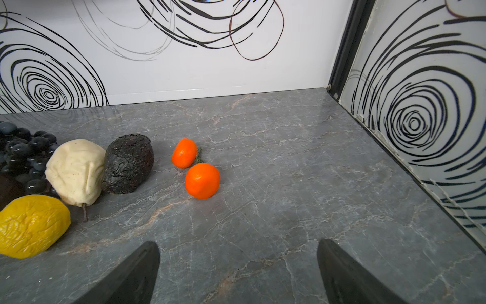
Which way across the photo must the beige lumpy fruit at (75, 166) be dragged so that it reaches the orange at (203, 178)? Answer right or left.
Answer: Right
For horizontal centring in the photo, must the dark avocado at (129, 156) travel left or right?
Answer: Right
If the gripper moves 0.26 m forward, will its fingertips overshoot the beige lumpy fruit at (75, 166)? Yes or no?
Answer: Yes
